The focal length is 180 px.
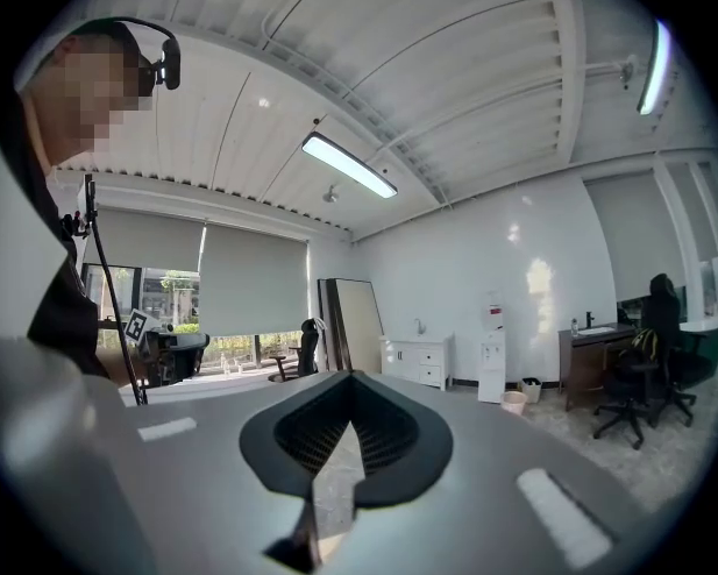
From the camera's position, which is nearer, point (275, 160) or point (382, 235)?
point (275, 160)

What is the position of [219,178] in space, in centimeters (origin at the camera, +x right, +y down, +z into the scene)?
(-180.5, -140.5, 167.0)

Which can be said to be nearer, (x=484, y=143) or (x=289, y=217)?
(x=484, y=143)

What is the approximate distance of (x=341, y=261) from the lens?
3.653m

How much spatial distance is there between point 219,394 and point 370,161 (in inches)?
129.40

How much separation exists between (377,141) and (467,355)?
2.892 m

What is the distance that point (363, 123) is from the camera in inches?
46.48

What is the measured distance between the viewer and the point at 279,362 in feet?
6.317

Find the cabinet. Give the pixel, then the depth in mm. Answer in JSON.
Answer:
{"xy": [419, 361], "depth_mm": 2296}

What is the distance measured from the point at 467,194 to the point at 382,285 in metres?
2.149

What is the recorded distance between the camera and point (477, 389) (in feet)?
6.693

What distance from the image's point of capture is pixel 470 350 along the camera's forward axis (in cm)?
223.7

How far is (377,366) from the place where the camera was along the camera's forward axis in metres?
2.931

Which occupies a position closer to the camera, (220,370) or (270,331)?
(220,370)

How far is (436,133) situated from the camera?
1.376 m

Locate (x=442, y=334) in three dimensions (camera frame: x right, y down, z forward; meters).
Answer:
(1.306, 0.738, 2.551)

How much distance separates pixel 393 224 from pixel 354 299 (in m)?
1.559

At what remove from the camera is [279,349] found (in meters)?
2.738
